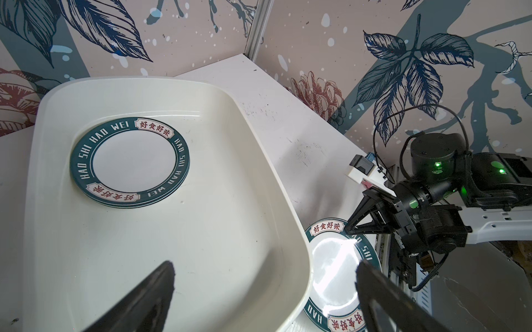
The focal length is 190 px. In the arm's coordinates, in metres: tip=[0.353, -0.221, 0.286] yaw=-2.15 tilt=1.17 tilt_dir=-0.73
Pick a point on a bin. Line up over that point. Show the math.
Bin: at (201, 244)
Going straight down, the gripper lands at: (205, 306)
Offset right in the image ~ -0.023 m
Offset up in the image ~ 0.084 m
Image right, in the arm's axes = (cos(yaw), sin(yaw)) = (cos(-2.15), sin(-2.15)) = (-0.547, -0.837)
Image up, in the arm's axes = (-sin(yaw), cos(yaw)) = (0.837, -0.547)
Move = offset right * image right + offset up * image up = -0.023 * (-0.547, -0.837) + 0.084 * (0.837, -0.547) = (0.083, -0.027) m
Goal = tip + move = (0.353, -0.221) + (0.083, -0.027) = (0.436, -0.248) m
Distance to move = sqrt(0.083**2 + (-0.027)**2) = 0.087 m
Lined up already (within 0.02 m)? 0.087 >= 0.02, so no
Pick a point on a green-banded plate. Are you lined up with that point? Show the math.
Green-banded plate: at (337, 259)
Going straight down, the gripper lands at: (205, 306)
Offset right in the image ~ 0.237 m
Offset up in the image ~ 0.070 m
Image right, in the arm's axes = (cos(yaw), sin(yaw)) = (cos(-2.15), sin(-2.15)) = (-0.547, -0.837)
Image up, in the arm's axes = (-sin(yaw), cos(yaw)) = (0.837, -0.547)
Move = offset right * image right + offset up * image up = 0.237 * (-0.547, -0.837) + 0.070 * (0.837, -0.547) = (-0.071, -0.237) m
Goal = tip + move = (0.353, -0.221) + (-0.071, -0.237) = (0.282, -0.458) m
Distance to move = sqrt((-0.071)**2 + (-0.237)**2) = 0.247 m
Lined up (within 0.02 m)? 0.247 >= 0.02, so no
